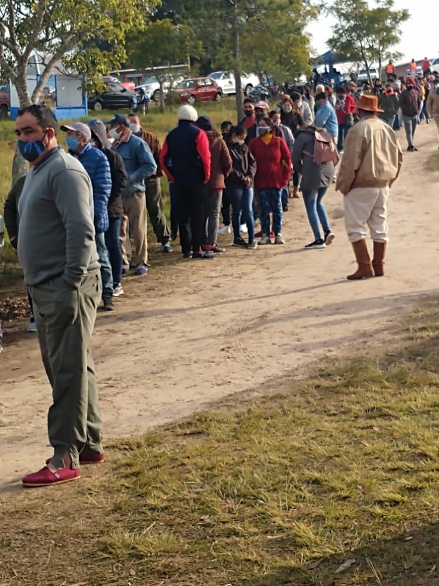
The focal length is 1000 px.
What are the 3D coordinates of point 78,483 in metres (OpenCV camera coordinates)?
(-0.81, 1.09, 5.75)

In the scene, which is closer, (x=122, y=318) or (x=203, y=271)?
(x=122, y=318)

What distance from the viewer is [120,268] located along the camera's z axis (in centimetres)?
1119

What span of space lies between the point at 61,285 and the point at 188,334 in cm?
395

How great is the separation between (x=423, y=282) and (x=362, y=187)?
3.97ft

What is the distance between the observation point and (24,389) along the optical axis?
26.8 feet

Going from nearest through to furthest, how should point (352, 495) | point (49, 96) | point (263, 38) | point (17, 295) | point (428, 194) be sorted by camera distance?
point (352, 495) < point (17, 295) < point (428, 194) < point (263, 38) < point (49, 96)

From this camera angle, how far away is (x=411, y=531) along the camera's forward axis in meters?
4.64

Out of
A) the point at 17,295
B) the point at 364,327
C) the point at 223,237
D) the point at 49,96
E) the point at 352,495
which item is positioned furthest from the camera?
the point at 49,96

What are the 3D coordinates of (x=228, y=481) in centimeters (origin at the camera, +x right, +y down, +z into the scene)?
(5, 103, 550)

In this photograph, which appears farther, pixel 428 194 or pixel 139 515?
pixel 428 194

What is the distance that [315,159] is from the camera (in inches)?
504

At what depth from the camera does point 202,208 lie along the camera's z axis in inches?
508

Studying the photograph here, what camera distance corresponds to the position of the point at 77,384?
571 cm

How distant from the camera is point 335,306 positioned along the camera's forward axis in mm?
9945

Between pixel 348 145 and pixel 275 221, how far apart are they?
11.8 ft

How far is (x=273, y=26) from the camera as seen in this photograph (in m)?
32.2

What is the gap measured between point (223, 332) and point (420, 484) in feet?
14.3

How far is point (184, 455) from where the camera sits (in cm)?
601

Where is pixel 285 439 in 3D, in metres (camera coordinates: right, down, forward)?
(0.40, 0.90, 6.14)

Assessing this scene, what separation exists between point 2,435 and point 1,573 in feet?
7.40

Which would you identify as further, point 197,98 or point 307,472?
point 197,98

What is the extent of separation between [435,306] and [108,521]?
5.17 metres
